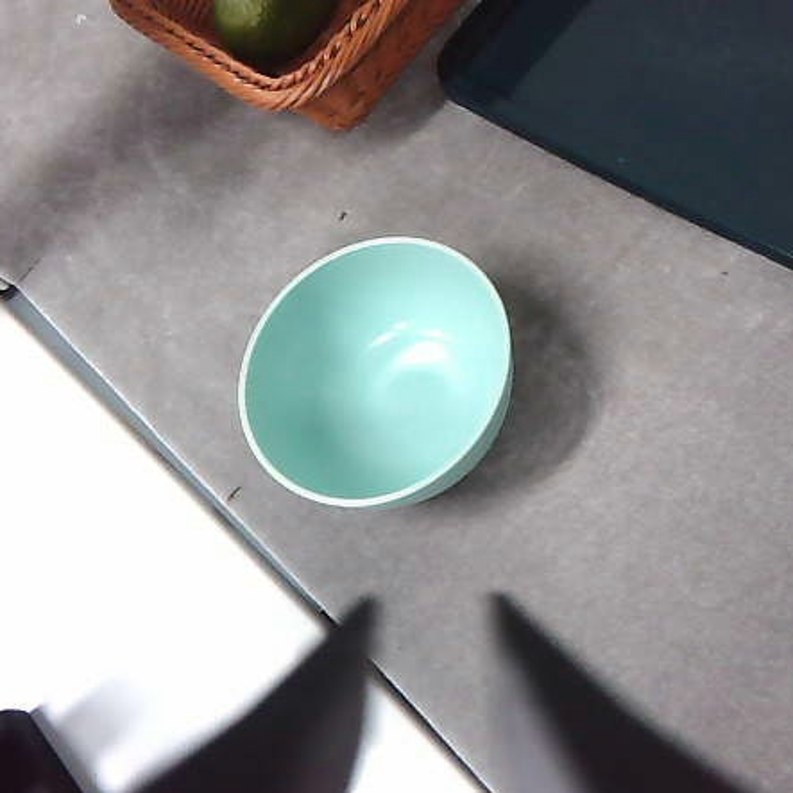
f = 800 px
> What translation, sideways and vertical only, points the jaws at the dull green avocado? No need to be exact. Reply in plain English.
Move 9 centimeters left and 12 centimeters up to align with the dull green avocado.
> Which side would I find the pale teal bowl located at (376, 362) on relative to my fingers, left or right? Reply in plain English.
Left!
> How far forward until the jaws are level with the dull green avocado? No need to be exact. Reply in plain English.
Approx. 41 centimeters.
> how far forward must the claw go to be level with the pale teal bowl
No need to be exact. Reply in plain English.
Looks like 27 centimeters.
